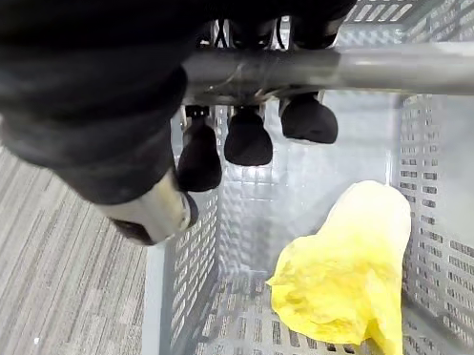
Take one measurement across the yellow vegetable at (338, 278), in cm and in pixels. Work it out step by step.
Real size ≈ 14.0 cm
Edges: (335, 343), (342, 194)
Apparent size = √((342 − 335)² + (343 − 194)²) = 149 px
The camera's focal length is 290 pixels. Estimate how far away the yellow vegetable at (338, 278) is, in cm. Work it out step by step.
Distance from the camera = focal length × real size / apparent size = 290 × 14.0 / 149 = 27.2 cm
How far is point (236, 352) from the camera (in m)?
0.23
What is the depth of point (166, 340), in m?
0.18
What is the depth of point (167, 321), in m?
0.18
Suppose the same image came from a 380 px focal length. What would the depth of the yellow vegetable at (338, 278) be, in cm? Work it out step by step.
Distance from the camera = focal length × real size / apparent size = 380 × 14.0 / 149 = 35.7 cm
